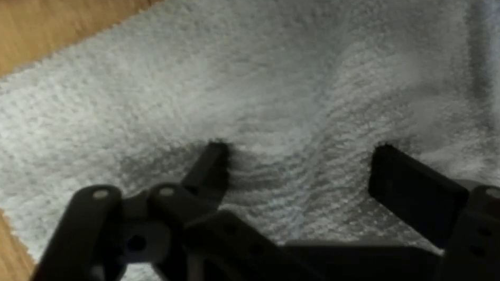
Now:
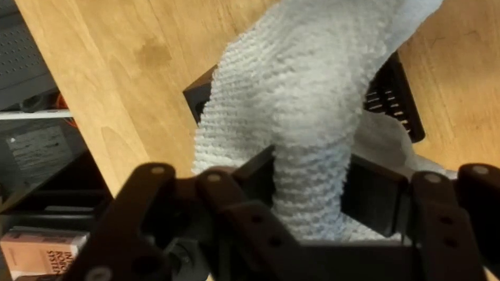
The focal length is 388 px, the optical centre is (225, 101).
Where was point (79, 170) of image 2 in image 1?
out of view
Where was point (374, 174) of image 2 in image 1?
on the gripper
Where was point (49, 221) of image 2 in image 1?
out of view
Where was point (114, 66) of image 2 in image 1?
out of view
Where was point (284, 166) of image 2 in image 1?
moved
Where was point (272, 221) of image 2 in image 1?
on the gripper
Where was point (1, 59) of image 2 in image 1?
out of view
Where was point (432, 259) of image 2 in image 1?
on the gripper
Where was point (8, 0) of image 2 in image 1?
out of view
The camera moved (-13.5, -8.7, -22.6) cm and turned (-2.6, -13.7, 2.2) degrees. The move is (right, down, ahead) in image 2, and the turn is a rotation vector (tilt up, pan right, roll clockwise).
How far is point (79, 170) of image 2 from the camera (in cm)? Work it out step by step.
In image 1: out of view, so can't triangulate
Depth ≈ 135.9 cm
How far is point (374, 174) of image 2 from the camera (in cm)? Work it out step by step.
In image 1: it moves with the camera, so can't triangulate
Depth ≈ 12.7 cm
